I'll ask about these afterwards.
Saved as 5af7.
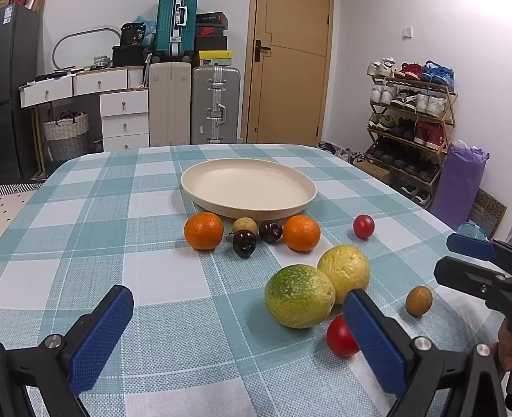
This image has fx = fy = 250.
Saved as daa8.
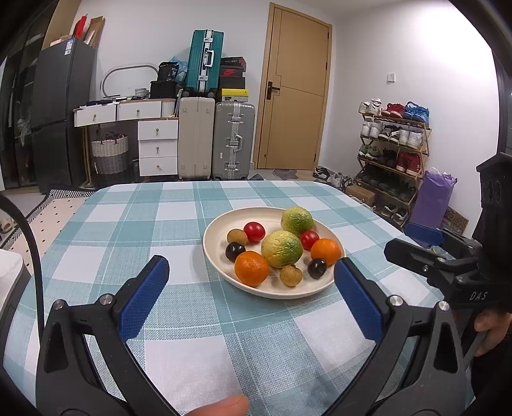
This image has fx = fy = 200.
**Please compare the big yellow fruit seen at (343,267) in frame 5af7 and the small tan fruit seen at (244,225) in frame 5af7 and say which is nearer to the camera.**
the big yellow fruit

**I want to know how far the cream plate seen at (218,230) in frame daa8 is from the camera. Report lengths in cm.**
33.7 centimeters

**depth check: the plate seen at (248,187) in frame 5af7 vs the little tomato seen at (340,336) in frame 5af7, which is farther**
the plate

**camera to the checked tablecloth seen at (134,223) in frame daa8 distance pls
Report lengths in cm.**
34.4 centimeters

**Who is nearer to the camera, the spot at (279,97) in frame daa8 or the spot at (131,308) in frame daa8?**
the spot at (131,308) in frame daa8

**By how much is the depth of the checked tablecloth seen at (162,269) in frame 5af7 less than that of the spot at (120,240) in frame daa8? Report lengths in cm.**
3.9 centimeters

